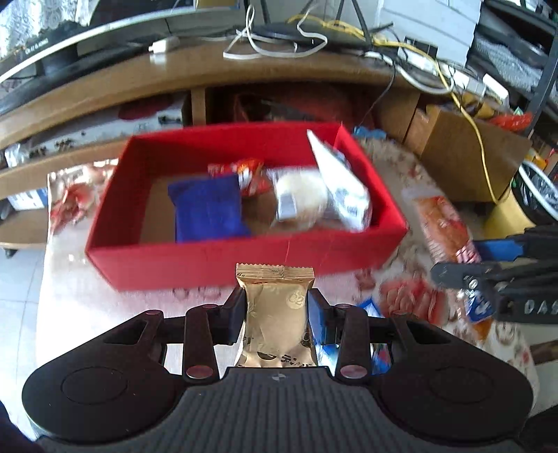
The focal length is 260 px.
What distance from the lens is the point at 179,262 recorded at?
0.195 metres

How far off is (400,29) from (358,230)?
71.2 cm

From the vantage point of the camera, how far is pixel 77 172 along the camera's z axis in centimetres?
30.3

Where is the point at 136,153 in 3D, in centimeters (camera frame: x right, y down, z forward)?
(-17.9, -10.3, 28.3)

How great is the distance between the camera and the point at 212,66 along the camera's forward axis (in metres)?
0.289

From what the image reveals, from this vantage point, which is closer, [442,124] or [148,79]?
[148,79]

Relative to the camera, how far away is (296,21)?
440 millimetres

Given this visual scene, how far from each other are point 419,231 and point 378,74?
0.830 feet

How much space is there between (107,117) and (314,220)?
13.99 inches

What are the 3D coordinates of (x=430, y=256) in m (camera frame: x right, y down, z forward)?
(0.188, 0.027, 0.284)

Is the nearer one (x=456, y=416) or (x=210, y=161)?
(x=456, y=416)

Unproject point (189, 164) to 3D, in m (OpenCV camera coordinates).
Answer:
(-0.119, -0.093, 0.325)

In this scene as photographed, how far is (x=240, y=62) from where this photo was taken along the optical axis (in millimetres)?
304

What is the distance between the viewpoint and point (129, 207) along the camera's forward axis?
0.256 meters

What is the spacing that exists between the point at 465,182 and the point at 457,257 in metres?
0.509

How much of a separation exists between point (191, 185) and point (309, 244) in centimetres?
14.0

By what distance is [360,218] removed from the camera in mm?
244

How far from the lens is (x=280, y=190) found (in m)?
0.268

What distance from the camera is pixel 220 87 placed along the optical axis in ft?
1.233

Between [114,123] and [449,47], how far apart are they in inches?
37.59

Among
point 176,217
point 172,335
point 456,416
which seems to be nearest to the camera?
point 456,416

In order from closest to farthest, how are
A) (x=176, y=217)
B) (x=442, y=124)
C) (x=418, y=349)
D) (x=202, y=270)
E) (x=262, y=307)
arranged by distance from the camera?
(x=418, y=349) → (x=262, y=307) → (x=202, y=270) → (x=176, y=217) → (x=442, y=124)

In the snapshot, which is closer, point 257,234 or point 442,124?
point 257,234
